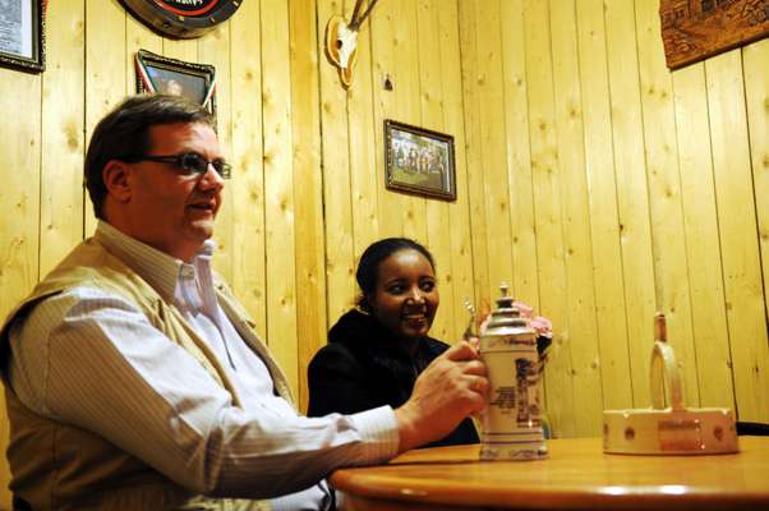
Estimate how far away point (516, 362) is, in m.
1.294
